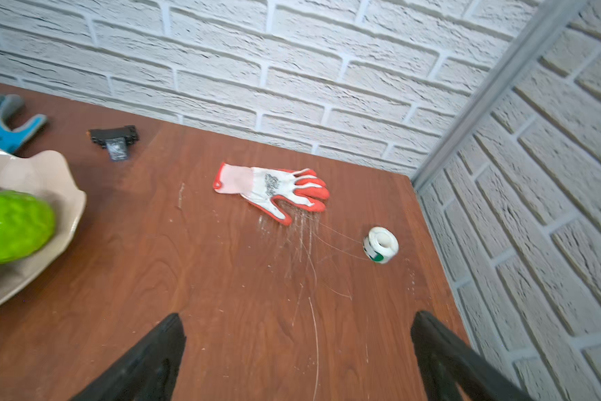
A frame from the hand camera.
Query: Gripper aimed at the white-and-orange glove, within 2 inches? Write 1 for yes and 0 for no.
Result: 0
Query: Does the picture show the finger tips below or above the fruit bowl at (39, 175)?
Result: below
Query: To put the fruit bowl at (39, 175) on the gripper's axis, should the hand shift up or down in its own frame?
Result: down
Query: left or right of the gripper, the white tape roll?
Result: right
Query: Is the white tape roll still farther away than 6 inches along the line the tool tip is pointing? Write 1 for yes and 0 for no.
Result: 1
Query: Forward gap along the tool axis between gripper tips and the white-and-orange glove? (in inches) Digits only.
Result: 13.5
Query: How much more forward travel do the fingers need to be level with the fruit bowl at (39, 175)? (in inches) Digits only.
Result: 9.3
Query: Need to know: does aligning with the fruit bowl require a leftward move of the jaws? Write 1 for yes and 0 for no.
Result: 1
